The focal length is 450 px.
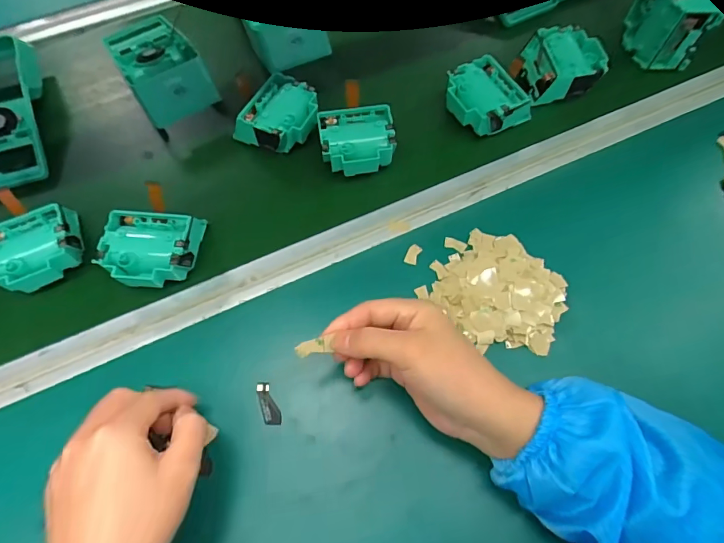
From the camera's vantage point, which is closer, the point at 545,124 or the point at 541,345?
the point at 541,345

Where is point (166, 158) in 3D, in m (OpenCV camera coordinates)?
(-0.213, -0.124, 0.494)

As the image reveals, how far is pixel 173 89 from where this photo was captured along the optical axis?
47.2 centimetres

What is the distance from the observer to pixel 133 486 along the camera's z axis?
0.844 ft

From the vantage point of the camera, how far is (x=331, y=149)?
1.439 ft

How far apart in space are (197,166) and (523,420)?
0.402 meters

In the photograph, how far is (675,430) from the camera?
0.997ft

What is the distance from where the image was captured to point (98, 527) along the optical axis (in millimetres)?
247

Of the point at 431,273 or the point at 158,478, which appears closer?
the point at 158,478

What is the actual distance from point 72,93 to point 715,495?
70.5 centimetres

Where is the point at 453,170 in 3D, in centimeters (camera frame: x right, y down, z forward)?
(9.6, -10.5, 47.0)

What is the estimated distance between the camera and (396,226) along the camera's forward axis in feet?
1.430

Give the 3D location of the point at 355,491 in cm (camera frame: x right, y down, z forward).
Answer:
(-0.5, 16.8, 34.5)

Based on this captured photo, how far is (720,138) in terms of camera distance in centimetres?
46.9

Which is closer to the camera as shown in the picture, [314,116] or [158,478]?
[158,478]

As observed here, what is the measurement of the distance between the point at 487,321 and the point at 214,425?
245 mm

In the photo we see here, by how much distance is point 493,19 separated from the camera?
1.871 ft

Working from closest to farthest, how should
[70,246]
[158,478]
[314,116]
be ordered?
[158,478]
[70,246]
[314,116]

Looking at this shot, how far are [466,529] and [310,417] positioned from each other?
14.5 cm

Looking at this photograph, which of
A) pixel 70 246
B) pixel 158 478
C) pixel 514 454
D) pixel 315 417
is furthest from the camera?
pixel 70 246

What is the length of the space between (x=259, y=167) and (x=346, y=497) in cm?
32.9

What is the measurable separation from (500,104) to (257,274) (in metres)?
0.292

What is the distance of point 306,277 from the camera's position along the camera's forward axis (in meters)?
0.421
